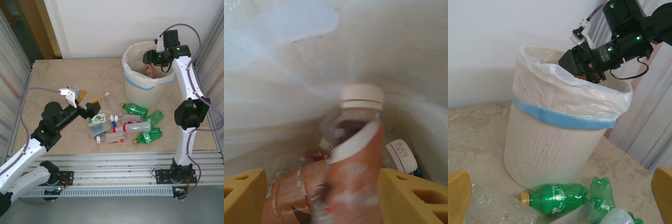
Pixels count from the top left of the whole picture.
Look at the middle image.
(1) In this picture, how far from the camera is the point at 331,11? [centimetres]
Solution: approx. 9.4 cm
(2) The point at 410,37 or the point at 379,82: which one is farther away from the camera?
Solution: the point at 379,82
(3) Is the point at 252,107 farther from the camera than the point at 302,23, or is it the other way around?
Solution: the point at 252,107
